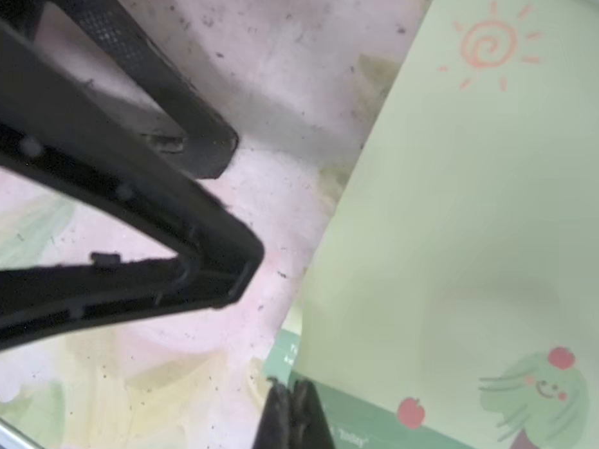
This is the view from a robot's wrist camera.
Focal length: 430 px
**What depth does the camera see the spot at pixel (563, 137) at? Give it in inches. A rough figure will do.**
4 inches

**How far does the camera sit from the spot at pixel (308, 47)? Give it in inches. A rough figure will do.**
5 inches

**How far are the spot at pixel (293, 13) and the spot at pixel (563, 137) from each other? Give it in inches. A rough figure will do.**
3 inches

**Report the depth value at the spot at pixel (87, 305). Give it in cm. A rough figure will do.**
8 centimetres

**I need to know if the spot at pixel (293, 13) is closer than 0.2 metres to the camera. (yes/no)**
Yes

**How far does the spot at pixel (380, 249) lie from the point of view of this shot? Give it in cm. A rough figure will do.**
12 centimetres

